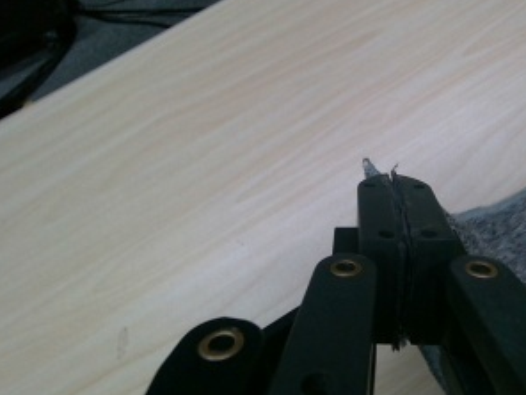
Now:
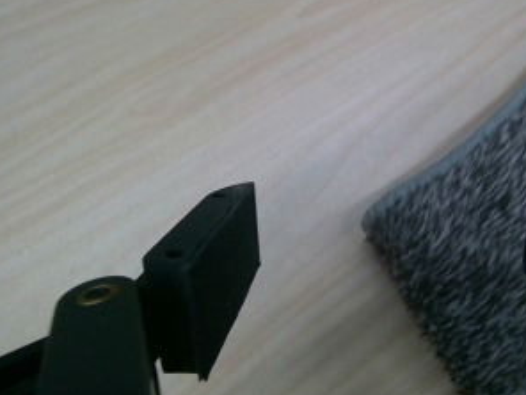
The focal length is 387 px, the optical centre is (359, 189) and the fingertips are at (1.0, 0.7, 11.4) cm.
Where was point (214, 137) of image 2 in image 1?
[417, 136]
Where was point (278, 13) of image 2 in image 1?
[448, 53]
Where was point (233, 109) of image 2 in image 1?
[427, 117]
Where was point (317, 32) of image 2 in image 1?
[477, 65]
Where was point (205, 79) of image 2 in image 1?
[405, 99]
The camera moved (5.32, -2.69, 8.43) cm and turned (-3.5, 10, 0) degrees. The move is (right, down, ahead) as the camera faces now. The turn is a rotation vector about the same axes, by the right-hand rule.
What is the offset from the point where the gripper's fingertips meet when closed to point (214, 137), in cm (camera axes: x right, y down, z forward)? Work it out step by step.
Same point in image 1: (417, 136)
Lens distortion: small
Corrected for the turn = (417, 136) rotated by (3.5, -10, 0) degrees = (349, 112)
Shift in x = 349 - 214 = 135 px
Pixels from centre = 349 - 359 = -10 px
Depth = (focal length × move right - pixels from centre × move ahead) / shift = (387 × 5.32 - (-10) × 8.43) / 135 = (2058.84 - (-84.3)) / 135 = 2143.14 / 135 = 15.9 cm
Right of the camera = (x - centre x) × depth / focal length = (214 - 359) × 15.9 / 387 = -6.0 cm
Down from the camera = (y - centre y) × depth / focal length = (137 - 189) × 15.9 / 387 = -2.1 cm
From the fingertips = (right, down, depth) - fingertips = (-6.0, -2.1, 15.9) - (1.0, 0.7, 11.4) = (-7.0, -2.8, 4.5) cm
Between the fingers? no
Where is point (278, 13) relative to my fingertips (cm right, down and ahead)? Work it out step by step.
Same point in image 1: (448, 53)
Lens distortion: small
Corrected for the turn = (448, 53) rotated by (3.5, -10, 0) degrees = (380, 30)
Shift in x = 380 - 278 = 102 px
Pixels from centre = 380 - 359 = 21 px
Depth = (focal length × move right - pixels from centre × move ahead) / shift = (387 × 5.32 - 21 × 8.43) / 102 = (2058.84 - 177.03) / 102 = 1881.81 / 102 = 18.4 cm
Right of the camera = (x - centre x) × depth / focal length = (278 - 359) × 18.4 / 387 = -3.9 cm
Down from the camera = (y - centre y) × depth / focal length = (13 - 189) × 18.4 / 387 = -8.4 cm
From the fingertips = (right, down, depth) - fingertips = (-3.9, -8.4, 18.4) - (1.0, 0.7, 11.4) = (-4.9, -9.1, 7.0) cm
Between the fingers? no
